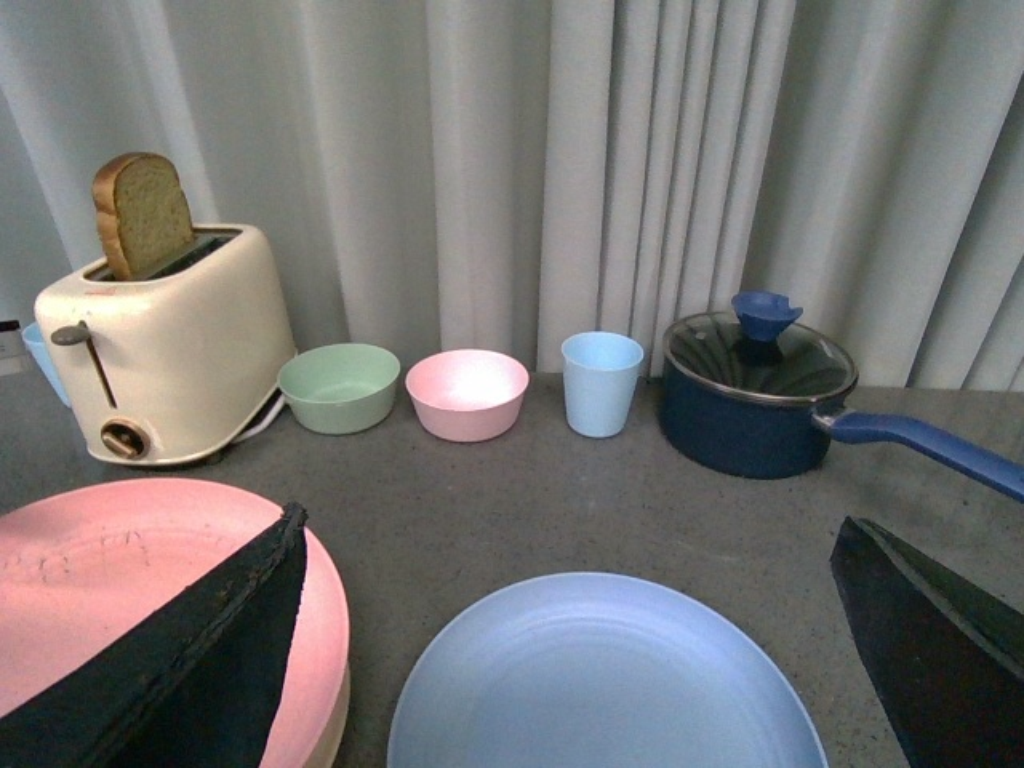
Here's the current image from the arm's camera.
How wide does the toaster at (168, 359) measure?
approx. 21.3 cm
Looking at this photo, is the pink plate at (98, 556) or the toaster at (168, 359) farther from where the picture was taken?
the toaster
